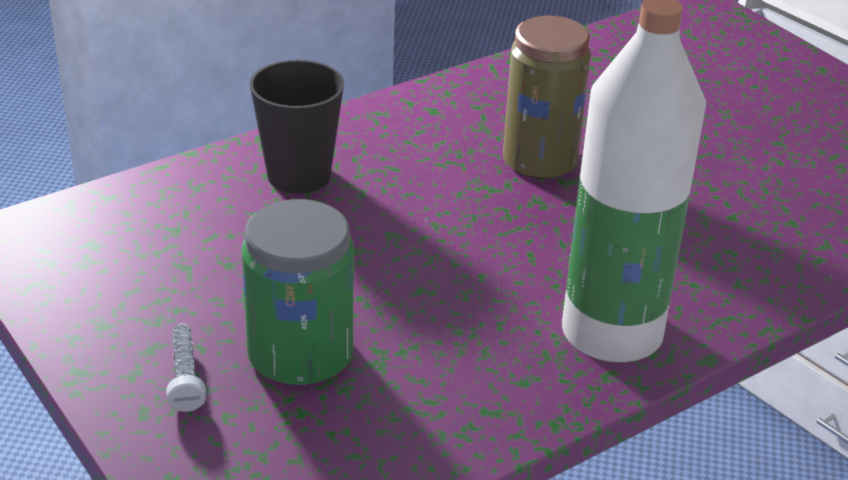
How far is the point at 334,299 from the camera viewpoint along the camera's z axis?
3.566 feet

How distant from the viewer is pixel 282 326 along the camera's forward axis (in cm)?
108.9

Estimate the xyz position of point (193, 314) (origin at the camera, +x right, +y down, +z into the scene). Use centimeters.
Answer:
(-19.9, 6.4, 119.9)

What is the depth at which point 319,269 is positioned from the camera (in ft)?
3.491

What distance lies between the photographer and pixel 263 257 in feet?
3.479

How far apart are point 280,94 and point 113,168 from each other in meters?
1.435

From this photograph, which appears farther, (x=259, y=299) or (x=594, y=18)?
(x=594, y=18)

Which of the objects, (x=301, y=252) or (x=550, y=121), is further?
(x=550, y=121)

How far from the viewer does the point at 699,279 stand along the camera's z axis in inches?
49.73

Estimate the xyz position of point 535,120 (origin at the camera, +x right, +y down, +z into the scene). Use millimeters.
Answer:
(108, -115, 1339)

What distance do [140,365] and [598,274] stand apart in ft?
1.259

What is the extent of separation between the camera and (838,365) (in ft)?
7.627

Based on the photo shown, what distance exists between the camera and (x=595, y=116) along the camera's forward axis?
1.057m

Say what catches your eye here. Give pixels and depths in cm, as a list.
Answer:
- bottle [634, 192]: 106.5 cm
- jar [546, 96]: 132.1 cm

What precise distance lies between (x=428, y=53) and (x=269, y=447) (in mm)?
2508

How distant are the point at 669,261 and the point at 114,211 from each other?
53.1 centimetres

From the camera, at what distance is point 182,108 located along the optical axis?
8.965ft

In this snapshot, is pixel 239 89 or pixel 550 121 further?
pixel 239 89
